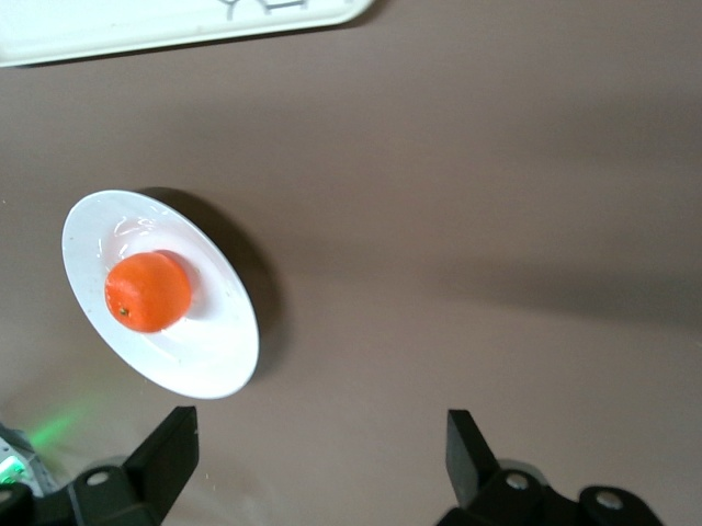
1. In an unaltered print of this photo, which half, right or left, should you tell a friend to check for the white plate seen at column 203, row 356?
[A] right [B] left
[B] left
2. Which side of centre would the white plate seen at column 203, row 356 appear on in a copy of this photo wrongly mirrored left-to-right twice, left or right?
[A] right [B] left
[B] left
3. If the image gets a direction arrow showing which way the orange seen at column 147, row 285 must move to reach the gripper, does it point left or right?
[A] left [B] right
[B] right
